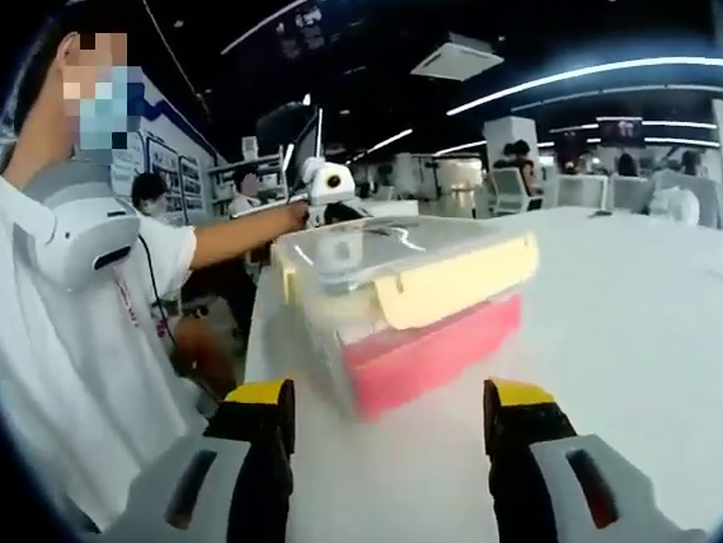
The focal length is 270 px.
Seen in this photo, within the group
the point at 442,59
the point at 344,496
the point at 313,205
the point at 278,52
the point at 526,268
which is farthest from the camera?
the point at 442,59

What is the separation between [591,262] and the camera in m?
0.31

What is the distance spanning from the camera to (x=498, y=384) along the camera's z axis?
0.300 ft

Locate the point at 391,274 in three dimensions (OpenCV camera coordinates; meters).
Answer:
(0.013, 0.001, 0.116)

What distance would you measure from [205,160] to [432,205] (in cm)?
418.1

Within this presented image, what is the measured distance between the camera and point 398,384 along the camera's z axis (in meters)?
0.15

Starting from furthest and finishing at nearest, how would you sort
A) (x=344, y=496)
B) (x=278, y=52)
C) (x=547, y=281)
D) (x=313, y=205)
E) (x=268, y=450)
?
(x=278, y=52) > (x=313, y=205) > (x=547, y=281) > (x=344, y=496) > (x=268, y=450)

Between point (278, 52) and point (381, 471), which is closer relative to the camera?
point (381, 471)

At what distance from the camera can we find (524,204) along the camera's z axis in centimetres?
238.1

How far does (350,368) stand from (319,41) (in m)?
0.91

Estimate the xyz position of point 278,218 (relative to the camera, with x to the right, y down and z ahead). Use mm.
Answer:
(-162, -103, 507)

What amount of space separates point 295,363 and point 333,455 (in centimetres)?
10.8

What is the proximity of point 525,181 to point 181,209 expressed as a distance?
387.4 centimetres

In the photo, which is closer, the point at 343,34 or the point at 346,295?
the point at 346,295

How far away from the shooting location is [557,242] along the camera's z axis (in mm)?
444

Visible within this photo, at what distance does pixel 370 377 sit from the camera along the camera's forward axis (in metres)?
0.14

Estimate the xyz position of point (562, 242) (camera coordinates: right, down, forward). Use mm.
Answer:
(402, -58, 437)

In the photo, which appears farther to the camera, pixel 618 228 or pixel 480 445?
pixel 618 228

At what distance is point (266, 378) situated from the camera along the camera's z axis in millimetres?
203

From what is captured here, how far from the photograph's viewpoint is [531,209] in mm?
2383

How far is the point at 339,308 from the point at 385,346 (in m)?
0.04

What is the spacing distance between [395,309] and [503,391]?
0.06m

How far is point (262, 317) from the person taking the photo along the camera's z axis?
33.1cm
